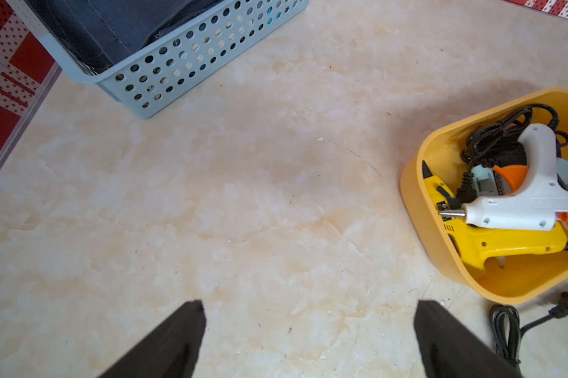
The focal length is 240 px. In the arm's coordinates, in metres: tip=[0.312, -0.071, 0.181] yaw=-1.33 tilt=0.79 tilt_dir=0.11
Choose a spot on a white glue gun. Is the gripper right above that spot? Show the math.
White glue gun: at (528, 209)
Spot straight below the gripper: (288, 279)
Gap right in the picture ~ 0.217 m
Gap up in the picture ~ 0.059 m
Picture right, in the arm's axes = (cos(yaw), sin(yaw)) = (cos(-1.33), sin(-1.33)) = (0.238, -0.971)
Picture up, in the arm's axes = (-sin(yaw), cos(yaw)) = (0.971, 0.238)
Move = gap right * picture right + gap up * picture up = 0.217 * (0.238, -0.971) + 0.059 * (0.971, 0.238) = (0.109, -0.197) m
Goal = tip + move = (0.312, -0.071) + (0.109, -0.197) = (0.421, -0.268) m
Distance to move = sqrt(0.109**2 + (-0.197)**2) = 0.225 m
Lined up (within 0.02 m)? 0.225 >= 0.02, so no
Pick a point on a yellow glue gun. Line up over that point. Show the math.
Yellow glue gun: at (480, 244)
Spot straight below the gripper: (288, 279)
Gap right in the picture ~ 0.188 m
Gap up in the picture ~ 0.031 m
Picture right, in the arm's axes = (cos(yaw), sin(yaw)) = (cos(-1.33), sin(-1.33)) = (0.238, -0.971)
Picture up, in the arm's axes = (-sin(yaw), cos(yaw)) = (0.971, 0.238)
Move = gap right * picture right + gap up * picture up = 0.188 * (0.238, -0.971) + 0.031 * (0.971, 0.238) = (0.075, -0.175) m
Goal = tip + move = (0.312, -0.071) + (0.075, -0.175) = (0.387, -0.246) m
Distance to move = sqrt(0.075**2 + (-0.175)**2) = 0.190 m
Lined up to begin with (within 0.02 m)? 0.190 >= 0.02, so no
